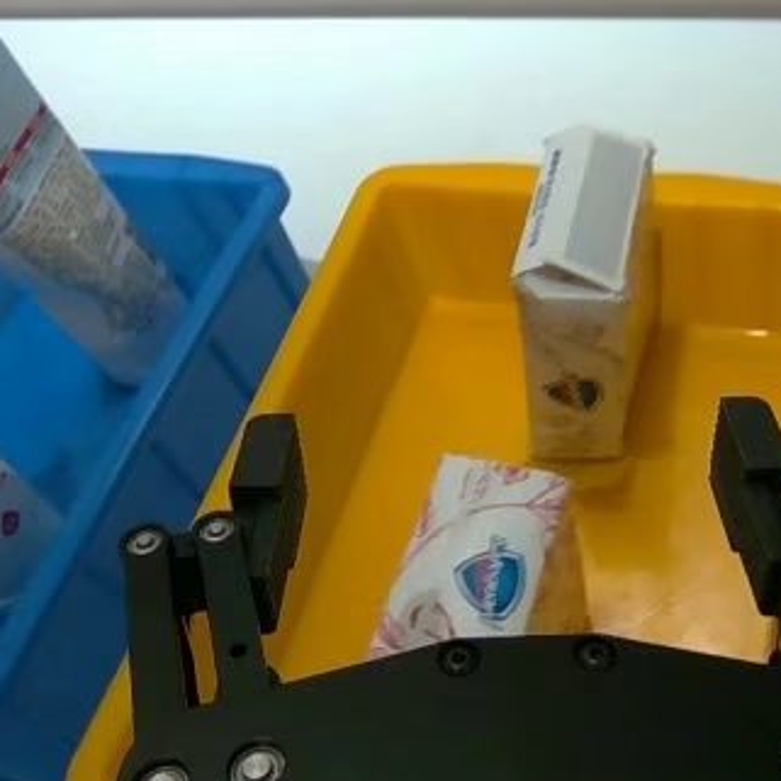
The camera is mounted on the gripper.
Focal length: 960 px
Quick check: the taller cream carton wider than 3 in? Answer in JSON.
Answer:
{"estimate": false}
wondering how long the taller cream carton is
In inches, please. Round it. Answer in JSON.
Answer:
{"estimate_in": 5}
